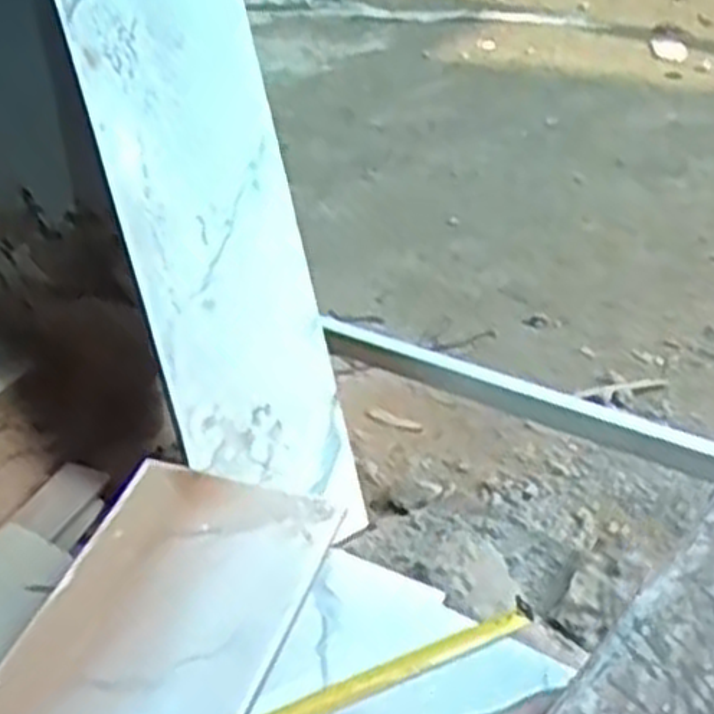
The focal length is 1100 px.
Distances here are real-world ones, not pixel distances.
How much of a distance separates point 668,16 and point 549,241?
95.1 cm

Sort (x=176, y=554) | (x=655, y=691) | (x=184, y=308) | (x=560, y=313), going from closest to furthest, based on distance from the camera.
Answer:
(x=655, y=691) → (x=176, y=554) → (x=184, y=308) → (x=560, y=313)

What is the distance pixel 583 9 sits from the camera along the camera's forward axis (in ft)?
7.38

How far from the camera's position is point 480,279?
1.38 meters

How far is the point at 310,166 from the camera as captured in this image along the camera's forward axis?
1.68 metres

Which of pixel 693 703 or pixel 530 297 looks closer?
pixel 693 703

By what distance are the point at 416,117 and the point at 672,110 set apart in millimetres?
409

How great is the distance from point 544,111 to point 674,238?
471mm

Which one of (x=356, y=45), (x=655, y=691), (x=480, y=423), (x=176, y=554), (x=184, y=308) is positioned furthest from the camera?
(x=356, y=45)

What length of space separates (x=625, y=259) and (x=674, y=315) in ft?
0.46

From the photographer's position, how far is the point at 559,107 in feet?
6.06

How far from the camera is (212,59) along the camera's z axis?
32.57 inches

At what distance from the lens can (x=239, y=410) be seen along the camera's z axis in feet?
2.81

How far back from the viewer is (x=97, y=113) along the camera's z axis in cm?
76.7

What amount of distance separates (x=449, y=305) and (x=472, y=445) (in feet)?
0.93

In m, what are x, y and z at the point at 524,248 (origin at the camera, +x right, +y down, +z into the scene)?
(0.215, -0.139, 1.434)

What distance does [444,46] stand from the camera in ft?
7.07

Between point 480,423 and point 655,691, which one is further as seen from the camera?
point 480,423

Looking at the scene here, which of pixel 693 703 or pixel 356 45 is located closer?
pixel 693 703

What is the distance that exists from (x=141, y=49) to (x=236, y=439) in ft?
1.00

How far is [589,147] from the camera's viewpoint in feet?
5.61

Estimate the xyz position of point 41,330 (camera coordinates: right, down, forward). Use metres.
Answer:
(-0.275, -0.023, 0.940)

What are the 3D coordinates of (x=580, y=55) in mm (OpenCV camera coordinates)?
(405, -548, 2046)
